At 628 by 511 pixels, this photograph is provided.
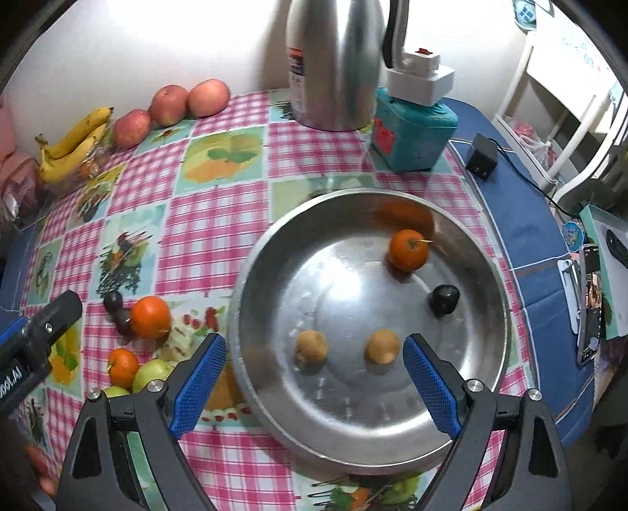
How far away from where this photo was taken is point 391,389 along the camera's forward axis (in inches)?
6.71

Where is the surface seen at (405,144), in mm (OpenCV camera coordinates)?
(97, -133, 216)

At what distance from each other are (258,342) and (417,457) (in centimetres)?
14.8

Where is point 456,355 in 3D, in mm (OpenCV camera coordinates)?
(126, 75, 176)

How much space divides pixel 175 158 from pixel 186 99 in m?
0.140

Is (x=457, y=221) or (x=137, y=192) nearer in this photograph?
(x=457, y=221)

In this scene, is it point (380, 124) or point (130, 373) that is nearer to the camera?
point (130, 373)

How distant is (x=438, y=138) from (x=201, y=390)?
28.9cm

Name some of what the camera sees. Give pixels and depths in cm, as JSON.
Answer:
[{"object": "dark plum", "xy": [444, 299], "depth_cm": 18.1}, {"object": "black adapter", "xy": [481, 155], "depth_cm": 23.4}, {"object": "teal box", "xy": [412, 130], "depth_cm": 19.5}, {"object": "steel bowl", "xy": [275, 252], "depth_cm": 19.2}, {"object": "tangerine", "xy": [407, 250], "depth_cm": 18.6}]

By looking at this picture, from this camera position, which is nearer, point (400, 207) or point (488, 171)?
point (400, 207)

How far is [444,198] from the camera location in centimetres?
24.4

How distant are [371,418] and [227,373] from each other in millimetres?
121

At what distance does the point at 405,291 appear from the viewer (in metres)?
0.203

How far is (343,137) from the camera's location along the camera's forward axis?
0.283 m

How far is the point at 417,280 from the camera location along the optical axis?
0.206 meters

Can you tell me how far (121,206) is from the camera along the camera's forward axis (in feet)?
0.806

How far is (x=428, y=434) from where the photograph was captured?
0.460ft

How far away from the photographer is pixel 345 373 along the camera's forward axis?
0.581 ft
